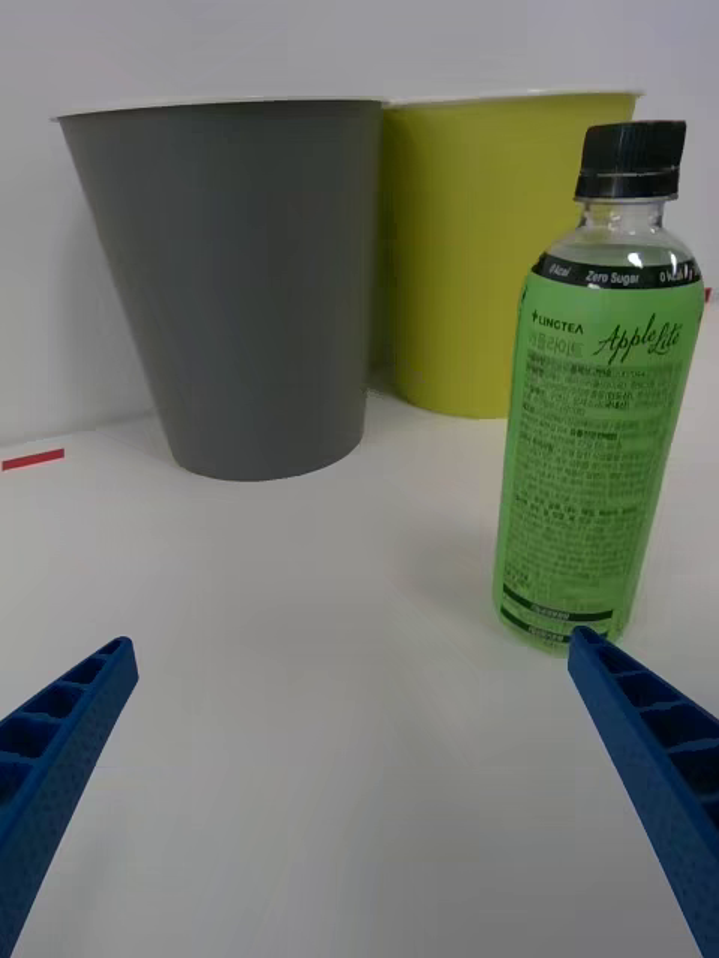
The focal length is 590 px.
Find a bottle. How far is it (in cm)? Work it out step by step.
Pixel: (598, 419)
Edges: (534, 639), (655, 122)
Size in pixels = √((655 − 534)² + (639 − 122)²) = 531 px
True size ≈ 19.8 cm
Depth = focal length × true size ÷ size in pixels = 590 × 19.8 ÷ 531 = 22.0 cm
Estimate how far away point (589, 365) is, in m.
0.198
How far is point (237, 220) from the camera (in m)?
0.319
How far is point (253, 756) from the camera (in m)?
0.225
